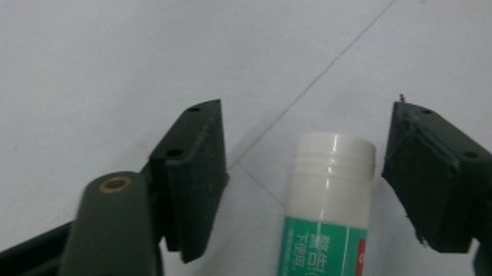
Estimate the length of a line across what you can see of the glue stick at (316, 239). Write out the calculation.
True span: about 2.4 cm
Opposite edges: (283, 236), (366, 245)
Span in pixels = sqrt((366 - 283)^2 + (245 - 236)^2) = 83 px
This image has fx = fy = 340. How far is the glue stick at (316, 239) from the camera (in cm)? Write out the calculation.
Distance = focal length * true span / span in pixels = 340 * 2.4 / 83 = 9.8 cm
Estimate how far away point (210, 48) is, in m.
0.13
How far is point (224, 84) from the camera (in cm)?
12.4
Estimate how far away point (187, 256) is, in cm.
8.2
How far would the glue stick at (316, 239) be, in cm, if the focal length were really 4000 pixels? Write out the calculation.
Distance = focal length * true span / span in pixels = 4000 * 2.4 / 83 = 115.7 cm
